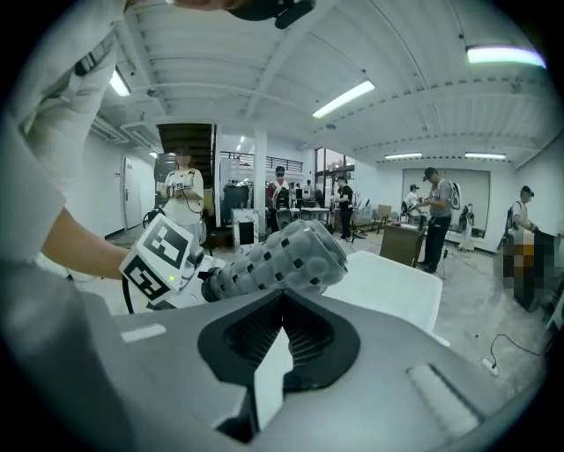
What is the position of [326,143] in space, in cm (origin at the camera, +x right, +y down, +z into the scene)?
(125.0, -237.1, 349.4)

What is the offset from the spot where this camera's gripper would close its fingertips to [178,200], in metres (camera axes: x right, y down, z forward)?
(-1.131, -0.299, 1.096)

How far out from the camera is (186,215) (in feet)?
4.15

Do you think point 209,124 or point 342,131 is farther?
point 342,131

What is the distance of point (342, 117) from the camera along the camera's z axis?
7.436 ft

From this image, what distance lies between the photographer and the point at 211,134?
8.466 feet

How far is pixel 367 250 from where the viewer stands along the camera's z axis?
2.61 meters

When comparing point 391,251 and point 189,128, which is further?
point 189,128

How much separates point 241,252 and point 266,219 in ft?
3.47

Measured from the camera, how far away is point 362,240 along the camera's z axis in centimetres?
324.9

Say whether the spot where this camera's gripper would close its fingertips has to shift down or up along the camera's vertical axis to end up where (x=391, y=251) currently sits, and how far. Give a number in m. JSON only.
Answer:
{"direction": "down", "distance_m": 0.314}

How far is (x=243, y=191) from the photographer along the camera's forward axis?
2.82 meters

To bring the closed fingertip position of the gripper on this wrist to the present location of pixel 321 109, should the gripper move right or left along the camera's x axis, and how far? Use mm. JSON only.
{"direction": "right", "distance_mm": 602}

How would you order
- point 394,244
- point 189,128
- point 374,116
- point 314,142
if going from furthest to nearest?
point 314,142
point 189,128
point 374,116
point 394,244

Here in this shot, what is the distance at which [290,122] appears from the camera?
269.1 centimetres

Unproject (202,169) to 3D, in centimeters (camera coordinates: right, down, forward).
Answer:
(-223.1, -148.7, 314.4)

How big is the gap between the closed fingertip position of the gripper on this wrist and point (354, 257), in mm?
1120

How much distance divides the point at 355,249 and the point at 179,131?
4.78m

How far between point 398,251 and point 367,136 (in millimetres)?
3130

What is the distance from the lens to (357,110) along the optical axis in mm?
1921

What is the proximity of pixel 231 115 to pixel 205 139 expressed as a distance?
0.93m

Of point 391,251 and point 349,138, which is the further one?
point 349,138

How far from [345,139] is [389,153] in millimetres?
1536

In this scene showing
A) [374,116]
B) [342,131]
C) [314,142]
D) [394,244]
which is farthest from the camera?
[314,142]

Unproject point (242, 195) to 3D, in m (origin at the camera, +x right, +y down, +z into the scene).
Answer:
(-0.912, -0.621, 2.826)

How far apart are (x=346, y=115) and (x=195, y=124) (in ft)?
10.73

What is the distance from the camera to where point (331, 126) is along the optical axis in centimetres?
217.1
